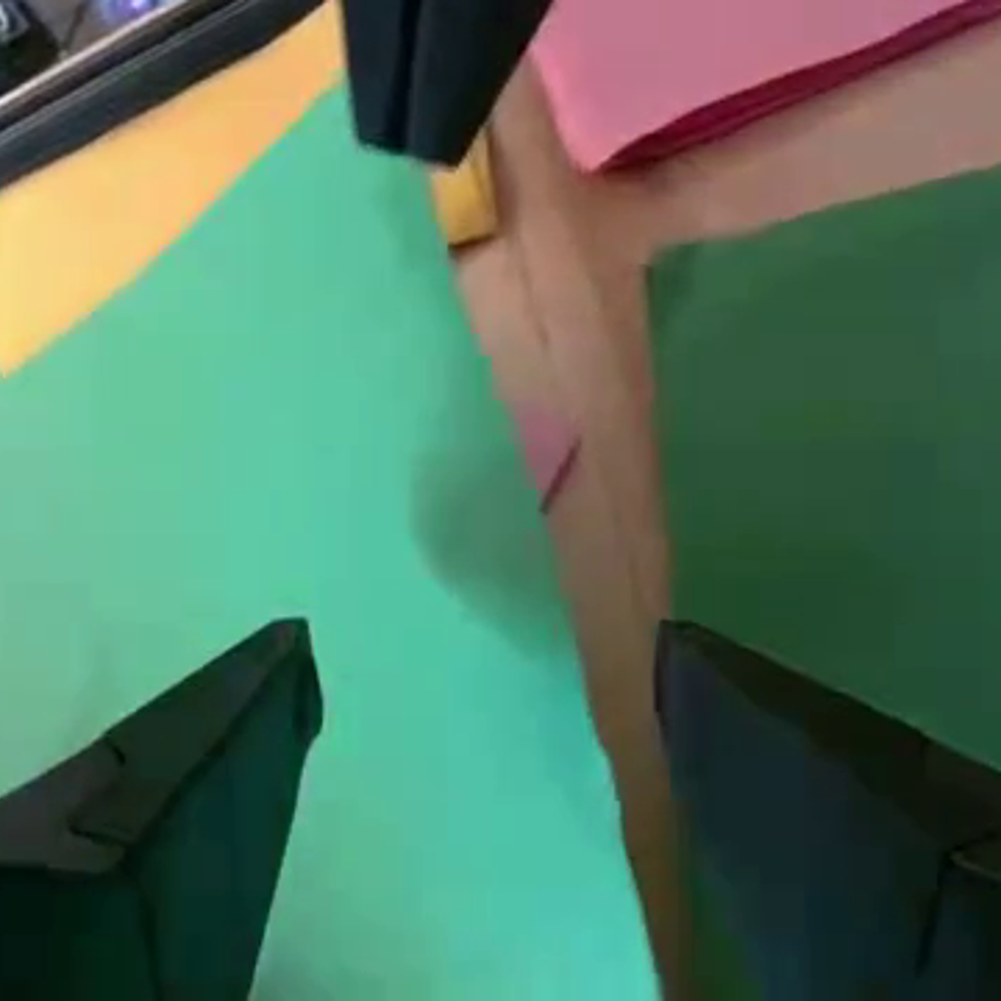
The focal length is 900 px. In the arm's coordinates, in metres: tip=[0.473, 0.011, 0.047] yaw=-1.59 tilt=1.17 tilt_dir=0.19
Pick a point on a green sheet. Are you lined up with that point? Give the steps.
Green sheet: at (240, 468)
Where the gripper would land if lowered straight down: (614, 824)
Gap right in the picture ≈ -0.083 m
Gap up in the picture ≈ 0.111 m
Picture right, in the arm's axes = (cos(yaw), sin(yaw)) = (cos(-1.59), sin(-1.59)) = (-0.019, -1.000)
Picture up, in the arm's axes = (-sin(yaw), cos(yaw)) = (1.000, -0.019)
Move = gap right × picture right + gap up × picture up = -0.083 × (-0.019, -1.000) + 0.111 × (1.000, -0.019) = (0.113, 0.081) m
New position = tip + move = (0.473, 0.011) + (0.113, 0.081) = (0.586, 0.092) m
Length of the move = √(0.113² + 0.081²) = 0.139 m
Lined up (within 0.02 m)? 0.139 ≥ 0.02, so no
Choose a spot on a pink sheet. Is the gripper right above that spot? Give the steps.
Pink sheet: at (665, 70)
Where the gripper would land if lowered straight down: (614, 824)
Gap right in the picture ≈ 0.053 m
Gap up in the picture ≈ 0.207 m
Picture right, in the arm's axes = (cos(yaw), sin(yaw)) = (cos(-1.59), sin(-1.59)) = (-0.019, -1.000)
Picture up, in the arm's axes = (-sin(yaw), cos(yaw)) = (1.000, -0.019)
Move = gap right × picture right + gap up × picture up = 0.053 × (-0.019, -1.000) + 0.207 × (1.000, -0.019) = (0.206, -0.057) m
New position = tip + move = (0.473, 0.011) + (0.206, -0.057) = (0.679, -0.046) m
Length of the move = √(0.206² + (-0.057)²) = 0.214 m
Lined up (within 0.02 m)? 0.214 ≥ 0.02, so no
